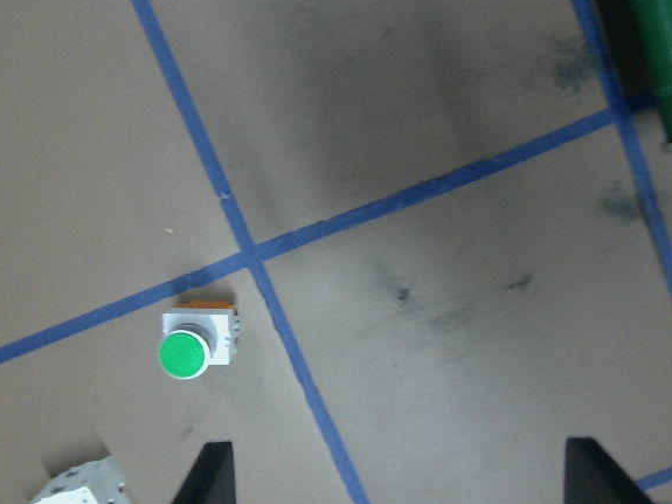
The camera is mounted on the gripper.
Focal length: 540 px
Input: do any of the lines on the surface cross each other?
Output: yes, some of the lines cross each other.
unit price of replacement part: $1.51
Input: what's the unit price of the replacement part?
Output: the replacement part costs $1.51 per unit.
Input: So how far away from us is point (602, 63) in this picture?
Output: 32 cm
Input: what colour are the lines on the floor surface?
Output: the lines are blue.
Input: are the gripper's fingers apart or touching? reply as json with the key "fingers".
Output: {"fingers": "apart"}
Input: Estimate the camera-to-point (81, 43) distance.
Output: 33 cm
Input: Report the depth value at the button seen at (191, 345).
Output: 31 cm
